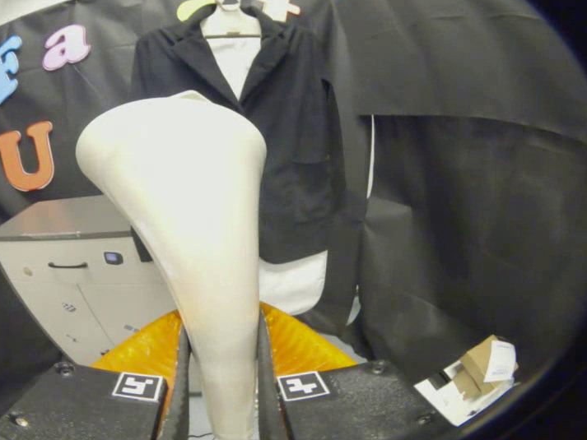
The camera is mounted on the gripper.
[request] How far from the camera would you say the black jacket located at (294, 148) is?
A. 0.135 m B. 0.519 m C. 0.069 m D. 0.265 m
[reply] B
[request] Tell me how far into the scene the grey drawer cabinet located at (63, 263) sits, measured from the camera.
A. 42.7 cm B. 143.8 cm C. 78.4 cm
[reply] A
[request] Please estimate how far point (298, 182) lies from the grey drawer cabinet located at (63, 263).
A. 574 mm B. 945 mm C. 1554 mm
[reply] A
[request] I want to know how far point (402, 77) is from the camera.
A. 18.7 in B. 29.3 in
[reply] B
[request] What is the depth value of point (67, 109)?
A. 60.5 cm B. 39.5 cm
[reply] A
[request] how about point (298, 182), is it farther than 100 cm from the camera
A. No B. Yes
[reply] A
